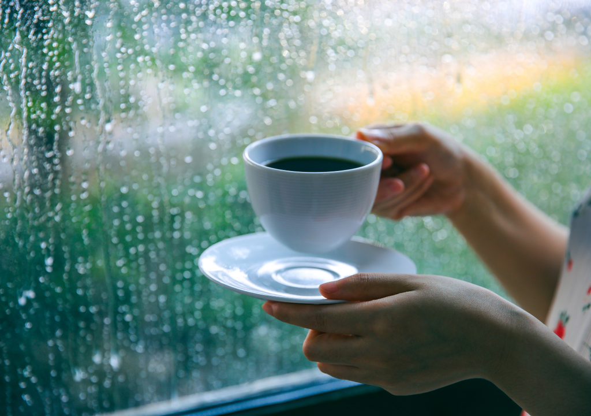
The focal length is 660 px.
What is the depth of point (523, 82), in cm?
70.9
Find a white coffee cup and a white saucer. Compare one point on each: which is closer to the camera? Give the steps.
White coffee cup: pixel (311, 192), depth ≈ 41.7 cm
White saucer: pixel (293, 266), depth ≈ 47.7 cm
Compare the depths: 41.7 < 47.7
Answer: white coffee cup
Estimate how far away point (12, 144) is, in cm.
48.2
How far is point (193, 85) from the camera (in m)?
0.53
